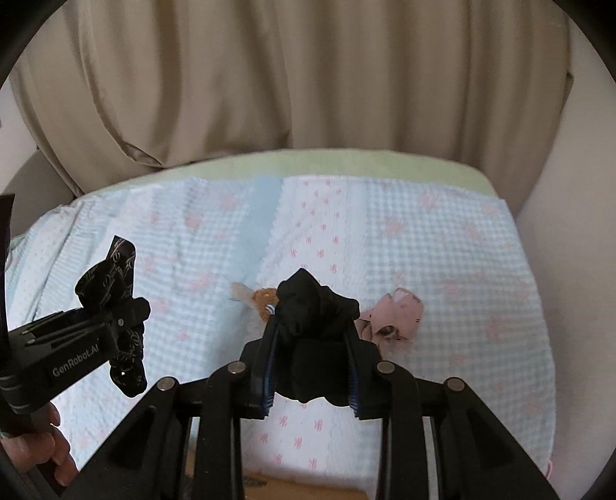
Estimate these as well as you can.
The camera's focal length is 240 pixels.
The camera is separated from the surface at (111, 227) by 542 mm.
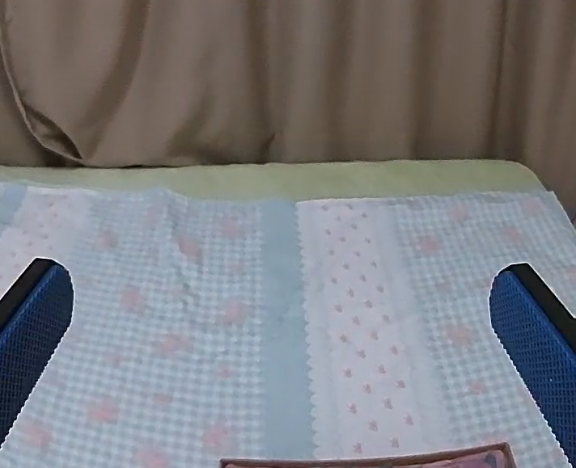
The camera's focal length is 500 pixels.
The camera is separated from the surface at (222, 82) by 953 mm.
